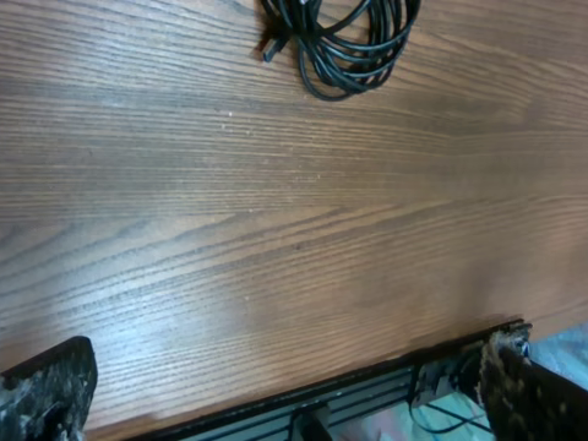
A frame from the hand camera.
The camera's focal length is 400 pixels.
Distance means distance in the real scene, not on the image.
The spot at pixel 553,222 and the spot at pixel 212,151 sit about 51.4 cm from each other.
The spot at pixel 315,336 and the spot at pixel 408,20 sit about 30.4 cm from each other.
The spot at pixel 553,44 and the spot at pixel 91,287 sit about 52.6 cm from each other.
